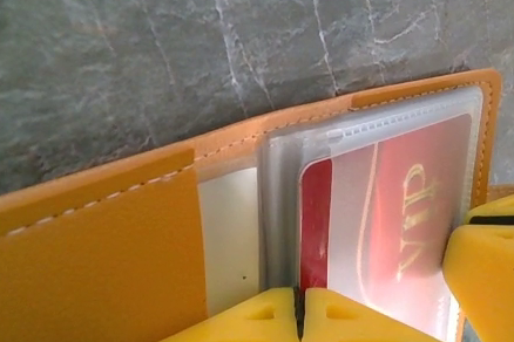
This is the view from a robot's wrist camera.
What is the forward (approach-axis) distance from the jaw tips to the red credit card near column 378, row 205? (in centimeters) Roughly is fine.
2 cm
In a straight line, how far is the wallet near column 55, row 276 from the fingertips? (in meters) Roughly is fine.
0.05 m
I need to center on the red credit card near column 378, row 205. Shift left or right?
right
